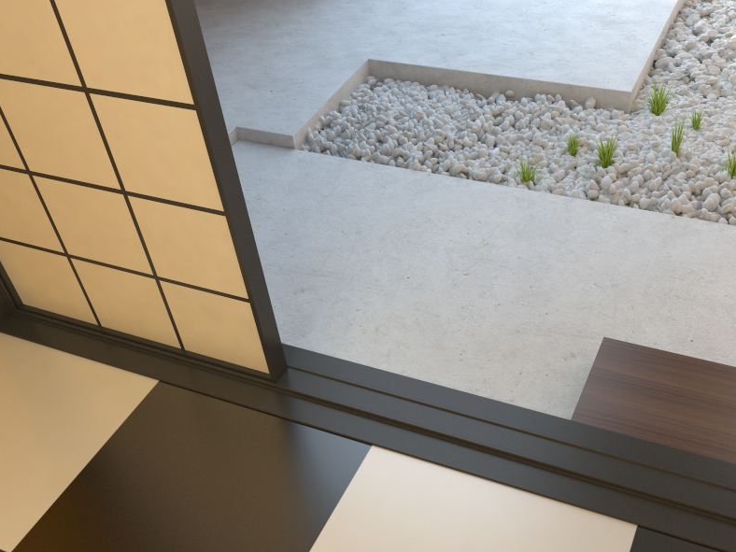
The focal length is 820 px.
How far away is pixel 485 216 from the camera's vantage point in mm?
2971

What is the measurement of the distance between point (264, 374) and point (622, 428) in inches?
37.5

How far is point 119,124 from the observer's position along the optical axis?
74.3 inches

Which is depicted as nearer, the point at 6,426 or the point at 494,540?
the point at 494,540

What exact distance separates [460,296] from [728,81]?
181cm

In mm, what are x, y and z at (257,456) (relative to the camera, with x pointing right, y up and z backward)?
(-279, -453, -2051)

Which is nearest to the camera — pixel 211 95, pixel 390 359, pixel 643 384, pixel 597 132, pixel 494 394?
pixel 211 95

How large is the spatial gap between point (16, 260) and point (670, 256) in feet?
6.62

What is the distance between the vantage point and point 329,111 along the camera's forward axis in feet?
12.0

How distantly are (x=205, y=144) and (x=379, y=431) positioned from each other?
809 millimetres

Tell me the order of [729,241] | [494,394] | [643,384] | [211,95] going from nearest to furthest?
[211,95] → [643,384] → [494,394] → [729,241]

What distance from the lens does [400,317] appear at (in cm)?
260

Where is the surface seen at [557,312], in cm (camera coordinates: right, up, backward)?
(59, -11, -254)

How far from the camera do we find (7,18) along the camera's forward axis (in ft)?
6.04

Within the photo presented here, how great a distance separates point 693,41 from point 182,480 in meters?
3.02

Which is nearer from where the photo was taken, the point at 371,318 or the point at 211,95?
the point at 211,95

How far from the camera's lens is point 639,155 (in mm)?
3207

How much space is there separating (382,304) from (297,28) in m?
2.08

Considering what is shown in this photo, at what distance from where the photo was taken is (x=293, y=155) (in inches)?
135

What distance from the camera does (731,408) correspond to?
204 centimetres

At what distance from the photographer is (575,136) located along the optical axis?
3233 mm

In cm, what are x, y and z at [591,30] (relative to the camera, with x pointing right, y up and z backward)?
(103, 112, -390)

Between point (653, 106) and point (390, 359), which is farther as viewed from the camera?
point (653, 106)
